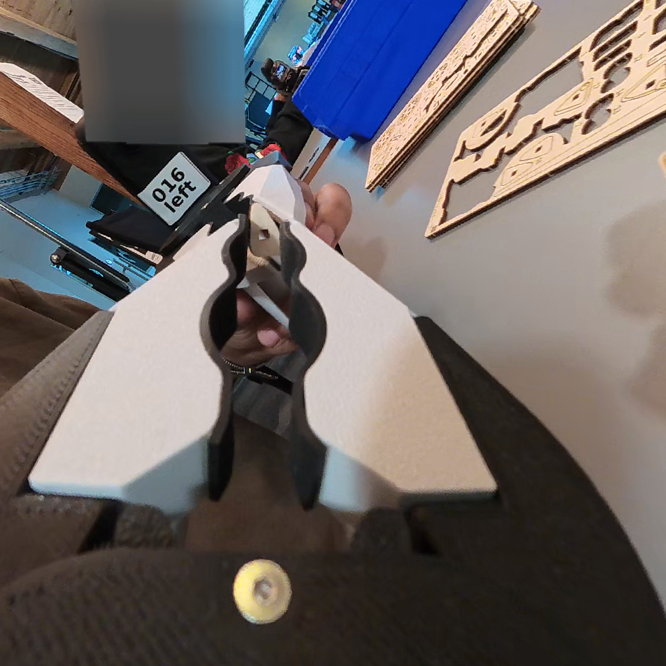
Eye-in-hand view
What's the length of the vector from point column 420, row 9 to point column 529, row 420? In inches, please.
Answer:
21.7 inches
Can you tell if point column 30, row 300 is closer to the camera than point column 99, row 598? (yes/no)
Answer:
No
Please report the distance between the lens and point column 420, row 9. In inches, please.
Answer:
19.2 inches
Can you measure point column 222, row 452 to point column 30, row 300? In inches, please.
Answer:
15.4 inches
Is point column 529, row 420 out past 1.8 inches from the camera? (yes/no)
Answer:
Yes
